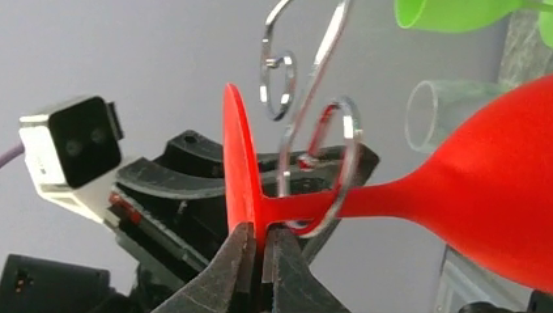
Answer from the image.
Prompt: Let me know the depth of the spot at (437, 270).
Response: 763 mm.

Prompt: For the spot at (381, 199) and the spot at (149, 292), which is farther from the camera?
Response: The spot at (149, 292).

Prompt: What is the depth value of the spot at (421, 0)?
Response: 554 mm.

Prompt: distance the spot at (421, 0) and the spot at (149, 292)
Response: 396 mm.

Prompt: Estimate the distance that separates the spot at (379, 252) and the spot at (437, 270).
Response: 91 mm.

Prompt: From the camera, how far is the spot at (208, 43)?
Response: 642 mm.

